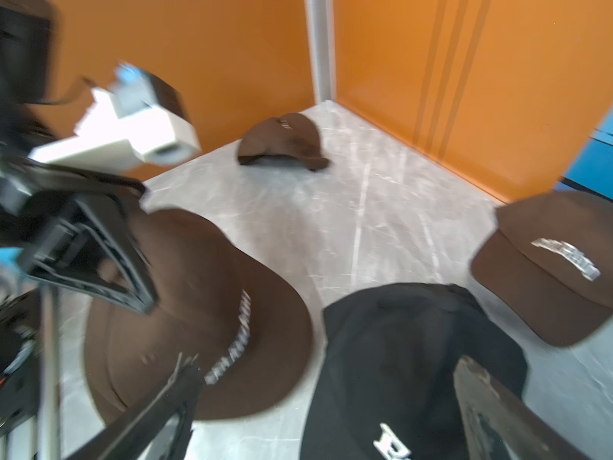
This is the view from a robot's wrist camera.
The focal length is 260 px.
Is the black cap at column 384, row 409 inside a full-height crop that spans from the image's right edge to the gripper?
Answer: yes
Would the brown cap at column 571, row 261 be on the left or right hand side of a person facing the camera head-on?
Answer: left
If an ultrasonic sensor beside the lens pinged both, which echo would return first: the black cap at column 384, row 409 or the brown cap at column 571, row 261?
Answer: the black cap
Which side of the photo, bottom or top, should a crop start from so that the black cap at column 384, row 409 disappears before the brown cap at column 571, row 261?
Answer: bottom
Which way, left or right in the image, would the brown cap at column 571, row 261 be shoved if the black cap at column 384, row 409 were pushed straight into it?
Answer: right
